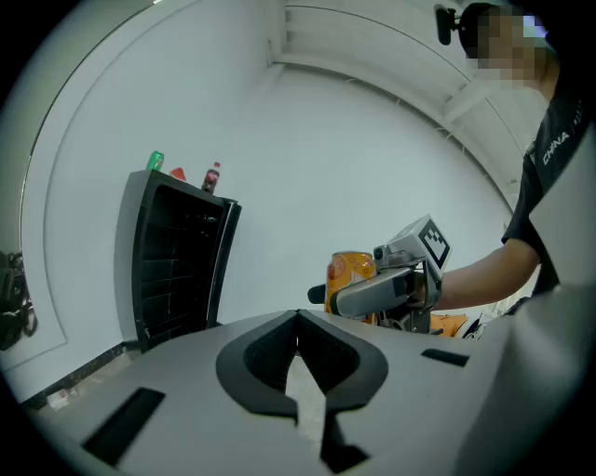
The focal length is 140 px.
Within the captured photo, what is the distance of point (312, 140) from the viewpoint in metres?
0.812

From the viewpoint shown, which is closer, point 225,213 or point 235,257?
point 225,213

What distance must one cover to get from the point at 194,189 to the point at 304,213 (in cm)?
58.7

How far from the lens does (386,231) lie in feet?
2.679

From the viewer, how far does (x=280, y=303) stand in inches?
35.07

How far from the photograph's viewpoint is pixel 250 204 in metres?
0.856

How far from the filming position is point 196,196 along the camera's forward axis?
17.07 inches

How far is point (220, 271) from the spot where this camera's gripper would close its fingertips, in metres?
0.639

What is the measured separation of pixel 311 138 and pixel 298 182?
1.067 feet

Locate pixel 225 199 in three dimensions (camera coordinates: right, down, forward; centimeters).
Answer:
(-32.5, -17.6, 57.9)

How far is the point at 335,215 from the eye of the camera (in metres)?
0.833

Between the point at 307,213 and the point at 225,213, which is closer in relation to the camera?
the point at 225,213

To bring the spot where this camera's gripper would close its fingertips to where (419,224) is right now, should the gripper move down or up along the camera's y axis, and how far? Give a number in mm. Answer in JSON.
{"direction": "up", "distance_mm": 71}

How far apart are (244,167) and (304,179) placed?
1.326 ft

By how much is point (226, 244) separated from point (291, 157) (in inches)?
25.87

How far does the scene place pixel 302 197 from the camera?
838mm

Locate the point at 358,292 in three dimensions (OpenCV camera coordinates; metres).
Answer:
(0.053, 0.047, 0.113)

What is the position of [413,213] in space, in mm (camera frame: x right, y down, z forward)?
(782, -172, 796)

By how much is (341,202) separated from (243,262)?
2.420 ft

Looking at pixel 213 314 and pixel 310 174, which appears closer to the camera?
pixel 213 314

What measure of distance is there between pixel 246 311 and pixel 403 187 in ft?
4.627

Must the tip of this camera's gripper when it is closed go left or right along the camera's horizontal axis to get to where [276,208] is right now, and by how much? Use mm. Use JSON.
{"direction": "left", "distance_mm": 145}

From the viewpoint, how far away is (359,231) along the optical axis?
2.720 feet

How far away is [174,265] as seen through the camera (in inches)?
25.17

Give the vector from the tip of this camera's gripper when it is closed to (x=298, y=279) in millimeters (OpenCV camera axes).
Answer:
(-7, 207, 761)
